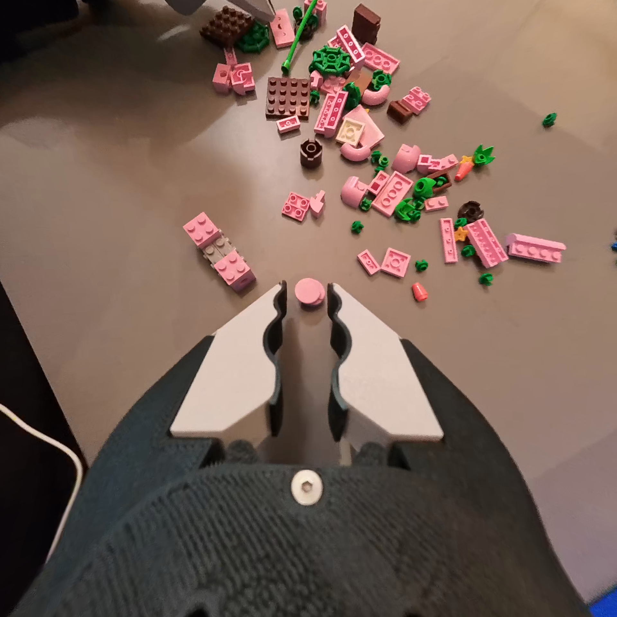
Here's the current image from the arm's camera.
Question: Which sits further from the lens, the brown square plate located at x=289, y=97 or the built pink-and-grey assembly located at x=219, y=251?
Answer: It would be the brown square plate.

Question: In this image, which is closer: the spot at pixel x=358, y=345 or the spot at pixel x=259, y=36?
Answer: The spot at pixel x=358, y=345 is closer.

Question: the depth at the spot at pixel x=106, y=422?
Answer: Somewhere near 15.9 cm.

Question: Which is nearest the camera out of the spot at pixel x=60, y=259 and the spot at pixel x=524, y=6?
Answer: Closer: the spot at pixel x=60, y=259

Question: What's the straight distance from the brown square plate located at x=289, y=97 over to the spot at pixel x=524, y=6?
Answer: It's about 21.5 cm.

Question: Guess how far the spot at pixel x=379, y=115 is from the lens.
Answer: Looks like 19.7 cm.

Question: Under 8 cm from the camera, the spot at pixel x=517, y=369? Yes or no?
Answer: no

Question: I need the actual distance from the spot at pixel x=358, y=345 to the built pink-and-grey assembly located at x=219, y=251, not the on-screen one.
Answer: ~11.6 cm

